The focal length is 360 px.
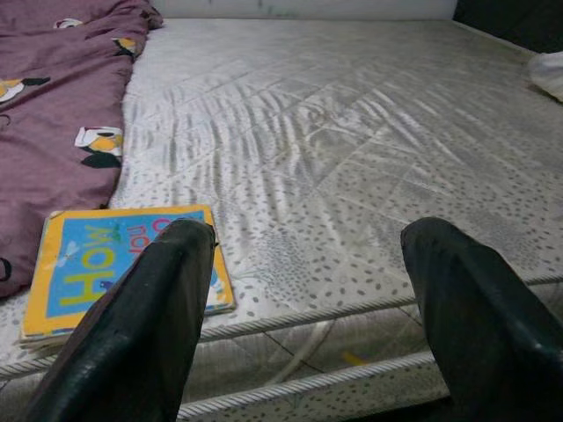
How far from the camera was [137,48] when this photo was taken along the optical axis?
957mm

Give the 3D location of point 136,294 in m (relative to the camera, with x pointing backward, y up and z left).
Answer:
(-0.062, -0.015, 0.025)

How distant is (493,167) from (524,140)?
15.6cm

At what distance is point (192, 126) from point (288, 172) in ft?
0.75

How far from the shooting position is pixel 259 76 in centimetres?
88.5

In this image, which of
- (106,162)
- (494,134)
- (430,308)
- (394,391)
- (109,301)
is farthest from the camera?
(494,134)

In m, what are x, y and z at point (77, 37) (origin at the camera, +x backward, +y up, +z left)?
(-0.934, 0.447, 0.536)

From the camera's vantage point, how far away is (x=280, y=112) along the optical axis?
72.8 cm

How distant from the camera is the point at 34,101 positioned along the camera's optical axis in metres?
0.67

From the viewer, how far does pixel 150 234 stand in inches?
16.68

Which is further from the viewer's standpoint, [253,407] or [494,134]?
[494,134]

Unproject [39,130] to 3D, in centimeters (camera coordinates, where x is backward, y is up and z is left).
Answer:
(-57.3, 12.4, 39.1)

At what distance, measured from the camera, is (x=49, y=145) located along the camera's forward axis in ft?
1.79

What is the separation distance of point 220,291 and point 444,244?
320 mm

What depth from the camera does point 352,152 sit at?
0.62 metres

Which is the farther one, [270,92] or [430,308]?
[270,92]

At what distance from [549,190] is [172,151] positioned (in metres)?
0.60

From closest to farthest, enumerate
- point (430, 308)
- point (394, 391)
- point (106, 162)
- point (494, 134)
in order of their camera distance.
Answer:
point (430, 308) → point (394, 391) → point (106, 162) → point (494, 134)

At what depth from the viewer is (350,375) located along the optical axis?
0.37 m

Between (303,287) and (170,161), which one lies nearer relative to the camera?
(303,287)

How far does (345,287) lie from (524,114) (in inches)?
26.85

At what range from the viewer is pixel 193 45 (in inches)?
41.94

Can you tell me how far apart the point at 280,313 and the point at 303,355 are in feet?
0.15
